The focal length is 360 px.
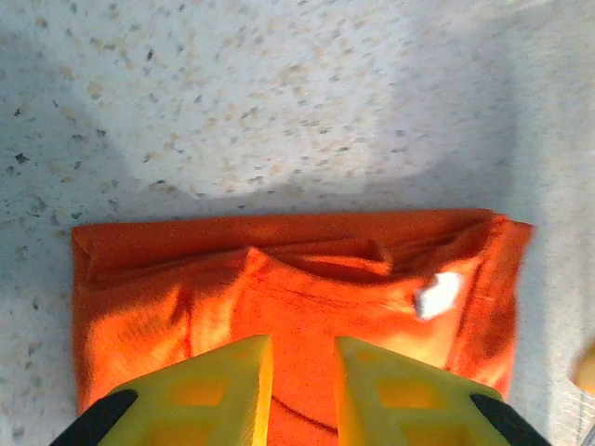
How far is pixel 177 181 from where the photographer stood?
11.8cm

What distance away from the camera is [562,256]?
345 millimetres

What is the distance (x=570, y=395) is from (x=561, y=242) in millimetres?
229

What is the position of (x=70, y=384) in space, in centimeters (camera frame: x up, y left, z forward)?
(-4.9, 6.9, 10.8)

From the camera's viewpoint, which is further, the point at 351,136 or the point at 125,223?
the point at 351,136

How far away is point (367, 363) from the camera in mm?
73

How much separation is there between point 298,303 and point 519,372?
0.303 meters

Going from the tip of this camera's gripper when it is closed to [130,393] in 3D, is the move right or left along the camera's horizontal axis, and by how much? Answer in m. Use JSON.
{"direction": "left", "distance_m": 0.030}

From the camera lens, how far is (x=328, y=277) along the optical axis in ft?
0.409

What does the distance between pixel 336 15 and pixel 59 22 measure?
98 mm

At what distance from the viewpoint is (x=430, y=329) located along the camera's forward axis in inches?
5.89

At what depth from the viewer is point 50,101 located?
0.095 metres

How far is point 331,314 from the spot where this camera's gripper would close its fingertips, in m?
0.035

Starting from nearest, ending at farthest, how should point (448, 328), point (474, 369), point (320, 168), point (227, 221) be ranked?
point (227, 221) < point (320, 168) < point (448, 328) < point (474, 369)

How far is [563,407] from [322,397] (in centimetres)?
45.1

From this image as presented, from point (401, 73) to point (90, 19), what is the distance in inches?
5.12

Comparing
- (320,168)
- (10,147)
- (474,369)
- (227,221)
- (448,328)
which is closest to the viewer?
(10,147)

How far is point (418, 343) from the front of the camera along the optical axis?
14.5 centimetres

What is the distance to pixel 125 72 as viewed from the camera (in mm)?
104

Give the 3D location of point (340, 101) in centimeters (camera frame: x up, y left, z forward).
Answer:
(5.1, -1.8, 15.3)

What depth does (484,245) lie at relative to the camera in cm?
17.0

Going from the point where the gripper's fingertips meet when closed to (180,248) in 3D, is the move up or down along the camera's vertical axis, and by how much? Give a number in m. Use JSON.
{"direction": "up", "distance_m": 0.026}

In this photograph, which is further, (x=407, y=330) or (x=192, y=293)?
(x=407, y=330)

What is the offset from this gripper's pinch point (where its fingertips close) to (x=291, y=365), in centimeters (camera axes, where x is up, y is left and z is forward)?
(-1.7, 0.3, 3.5)

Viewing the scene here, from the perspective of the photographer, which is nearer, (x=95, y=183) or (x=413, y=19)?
(x=95, y=183)

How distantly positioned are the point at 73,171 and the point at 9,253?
2.7cm

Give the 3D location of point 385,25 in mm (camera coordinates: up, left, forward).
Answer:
(88, -39, 161)
